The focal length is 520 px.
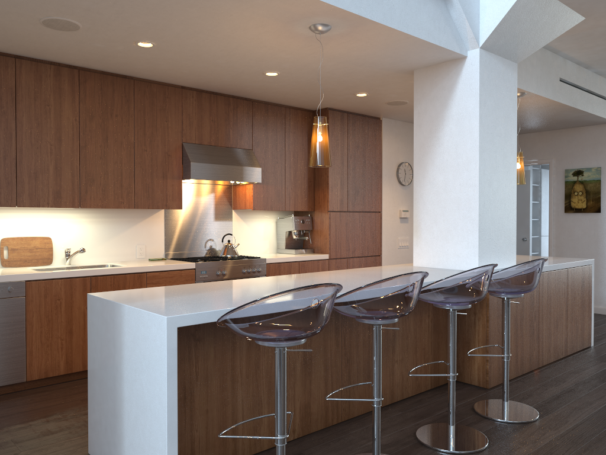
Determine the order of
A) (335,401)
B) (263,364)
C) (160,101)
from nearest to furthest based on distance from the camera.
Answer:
(263,364) < (335,401) < (160,101)

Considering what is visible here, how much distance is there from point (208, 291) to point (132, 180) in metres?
2.11

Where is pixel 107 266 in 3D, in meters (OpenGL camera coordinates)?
(-1.75, -0.35, -4.70)

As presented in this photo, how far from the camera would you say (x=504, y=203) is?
423 centimetres

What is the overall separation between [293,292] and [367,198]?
4.48m

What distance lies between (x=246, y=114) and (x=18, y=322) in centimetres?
285

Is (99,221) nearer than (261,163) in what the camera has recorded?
Yes

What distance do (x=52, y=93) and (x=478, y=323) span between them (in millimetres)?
3737

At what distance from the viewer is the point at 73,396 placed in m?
3.72

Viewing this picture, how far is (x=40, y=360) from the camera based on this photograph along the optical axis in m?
3.89

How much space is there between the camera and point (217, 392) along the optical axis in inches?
104

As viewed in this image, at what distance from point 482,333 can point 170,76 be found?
3335 millimetres

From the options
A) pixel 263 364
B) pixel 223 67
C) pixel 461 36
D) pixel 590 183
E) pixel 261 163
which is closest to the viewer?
pixel 263 364

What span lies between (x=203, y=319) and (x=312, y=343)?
3.22 feet

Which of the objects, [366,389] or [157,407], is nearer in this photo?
[157,407]

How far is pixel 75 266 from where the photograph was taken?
4523 millimetres

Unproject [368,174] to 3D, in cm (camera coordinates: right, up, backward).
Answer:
(79, 64, -630)

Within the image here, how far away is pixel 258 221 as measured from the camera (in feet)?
19.5

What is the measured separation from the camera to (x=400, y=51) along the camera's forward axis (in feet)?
12.8

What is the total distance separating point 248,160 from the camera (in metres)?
5.28

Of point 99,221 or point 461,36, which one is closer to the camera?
point 461,36

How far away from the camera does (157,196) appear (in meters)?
4.74

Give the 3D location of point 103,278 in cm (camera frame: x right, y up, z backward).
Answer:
(-160, -40, -419)
